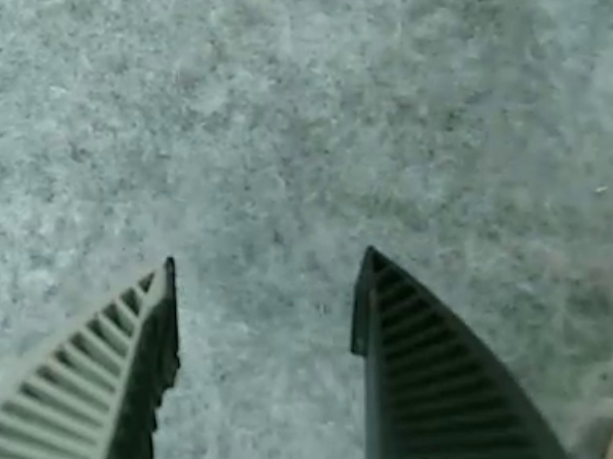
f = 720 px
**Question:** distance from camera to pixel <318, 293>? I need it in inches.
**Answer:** 6.3 inches

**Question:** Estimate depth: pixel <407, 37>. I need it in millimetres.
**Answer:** 163 millimetres

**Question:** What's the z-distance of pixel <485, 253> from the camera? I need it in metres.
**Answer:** 0.164 metres

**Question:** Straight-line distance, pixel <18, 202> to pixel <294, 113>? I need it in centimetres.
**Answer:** 6.4 centimetres

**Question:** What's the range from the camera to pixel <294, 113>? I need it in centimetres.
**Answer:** 16.0 centimetres

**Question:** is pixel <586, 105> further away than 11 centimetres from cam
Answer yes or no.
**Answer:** Yes

